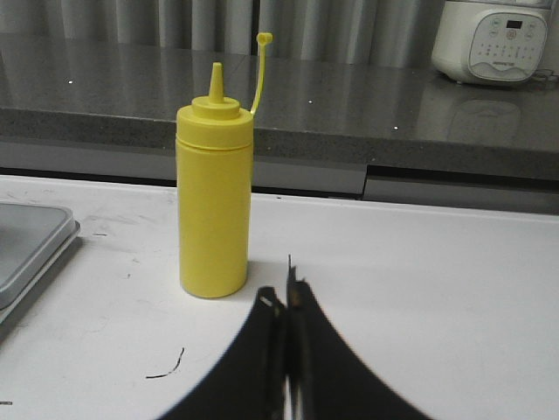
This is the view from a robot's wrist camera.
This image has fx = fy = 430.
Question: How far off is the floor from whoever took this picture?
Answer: I don't see any floor in this image.

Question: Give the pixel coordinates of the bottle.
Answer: column 214, row 211

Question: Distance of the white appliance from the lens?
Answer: Measured from the camera, the white appliance is 87.9 cm away.

